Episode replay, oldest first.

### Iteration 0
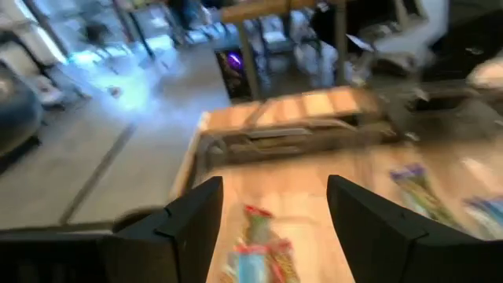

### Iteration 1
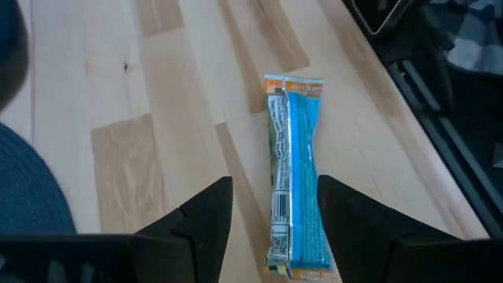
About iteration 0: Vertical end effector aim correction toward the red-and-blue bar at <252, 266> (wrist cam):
Down
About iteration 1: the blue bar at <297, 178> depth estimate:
0.15 metres
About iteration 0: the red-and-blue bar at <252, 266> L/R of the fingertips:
Left
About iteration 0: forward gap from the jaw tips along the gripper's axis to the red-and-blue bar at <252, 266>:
0.09 metres
